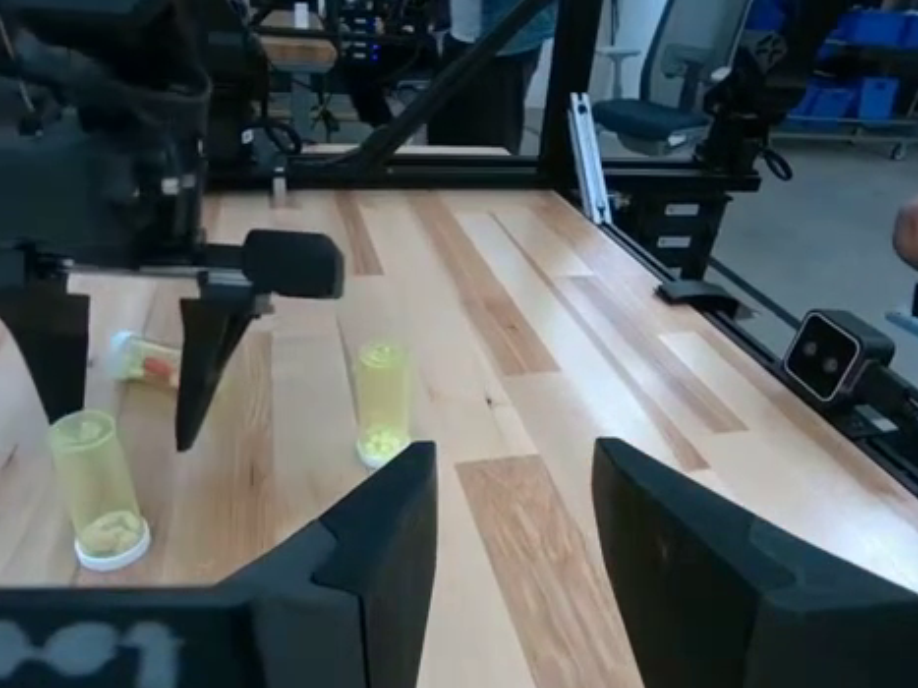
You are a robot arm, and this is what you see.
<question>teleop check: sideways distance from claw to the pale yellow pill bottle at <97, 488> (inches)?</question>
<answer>Left by 5.8 inches</answer>
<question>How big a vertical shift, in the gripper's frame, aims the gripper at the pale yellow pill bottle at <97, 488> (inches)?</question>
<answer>Down by 2.8 inches</answer>
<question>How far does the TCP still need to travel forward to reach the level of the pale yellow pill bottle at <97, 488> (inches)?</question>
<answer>4.3 inches</answer>
